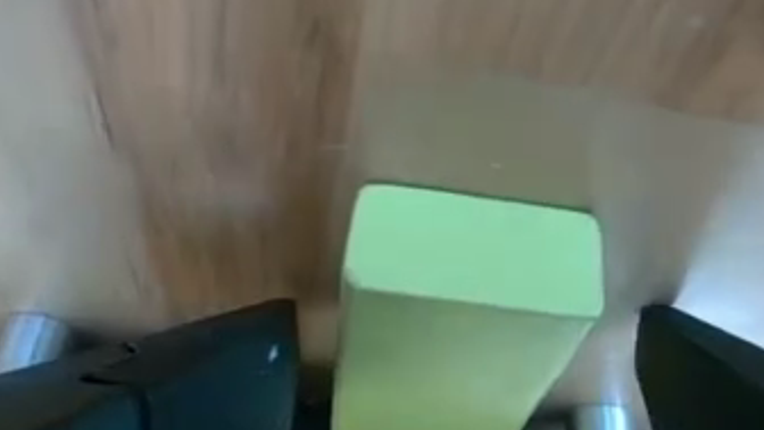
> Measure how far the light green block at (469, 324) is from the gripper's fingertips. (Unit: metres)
0.020 m
